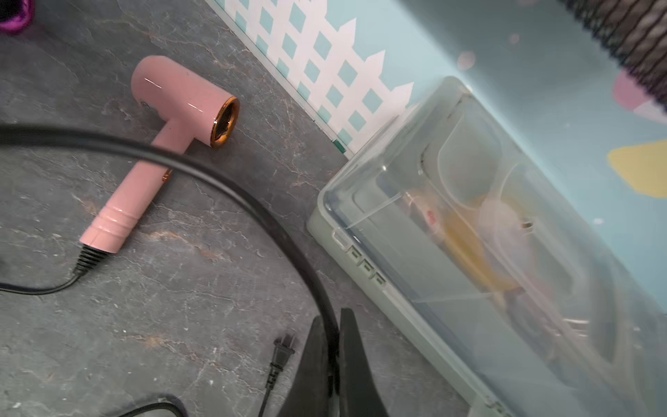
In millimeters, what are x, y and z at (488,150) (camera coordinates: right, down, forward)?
(170, -51, 246)

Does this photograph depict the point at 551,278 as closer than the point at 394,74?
Yes

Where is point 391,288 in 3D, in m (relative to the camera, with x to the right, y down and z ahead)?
(0.072, 0.092, 0.267)

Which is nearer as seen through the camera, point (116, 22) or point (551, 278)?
point (551, 278)

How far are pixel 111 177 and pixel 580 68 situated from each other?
541mm

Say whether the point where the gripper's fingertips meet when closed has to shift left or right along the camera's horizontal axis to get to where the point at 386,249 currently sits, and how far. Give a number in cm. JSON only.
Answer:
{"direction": "right", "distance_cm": 6.1}

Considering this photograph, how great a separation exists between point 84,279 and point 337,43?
1.443ft

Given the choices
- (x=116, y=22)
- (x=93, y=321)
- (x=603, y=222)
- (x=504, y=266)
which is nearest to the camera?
(x=504, y=266)

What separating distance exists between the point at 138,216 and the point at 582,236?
0.52 m

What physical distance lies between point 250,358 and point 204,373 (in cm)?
5.0

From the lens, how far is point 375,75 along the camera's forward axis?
1.203ft

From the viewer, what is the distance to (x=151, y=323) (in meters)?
0.26

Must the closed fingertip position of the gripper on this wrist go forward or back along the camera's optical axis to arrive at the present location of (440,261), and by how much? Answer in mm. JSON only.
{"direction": "forward", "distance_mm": 121}

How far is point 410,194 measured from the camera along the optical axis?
0.652 ft

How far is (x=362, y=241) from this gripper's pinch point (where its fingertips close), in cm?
17.1

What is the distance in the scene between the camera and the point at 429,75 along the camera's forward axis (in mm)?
320

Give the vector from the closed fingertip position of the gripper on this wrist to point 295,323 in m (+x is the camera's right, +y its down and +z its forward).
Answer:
(-0.046, 0.105, 0.226)

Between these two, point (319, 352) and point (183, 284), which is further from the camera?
point (183, 284)

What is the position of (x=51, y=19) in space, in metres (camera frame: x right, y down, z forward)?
(-0.386, -0.237, 0.324)

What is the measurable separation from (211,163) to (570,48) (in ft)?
1.44

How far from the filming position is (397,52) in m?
0.33

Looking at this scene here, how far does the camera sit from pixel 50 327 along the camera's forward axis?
9.22 inches

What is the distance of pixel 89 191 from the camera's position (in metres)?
0.28

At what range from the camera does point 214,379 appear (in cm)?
27.0

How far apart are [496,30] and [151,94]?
1.345ft

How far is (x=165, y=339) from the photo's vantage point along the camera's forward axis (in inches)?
10.42

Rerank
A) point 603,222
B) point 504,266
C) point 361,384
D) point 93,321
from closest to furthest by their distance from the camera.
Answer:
point 361,384 < point 504,266 < point 93,321 < point 603,222
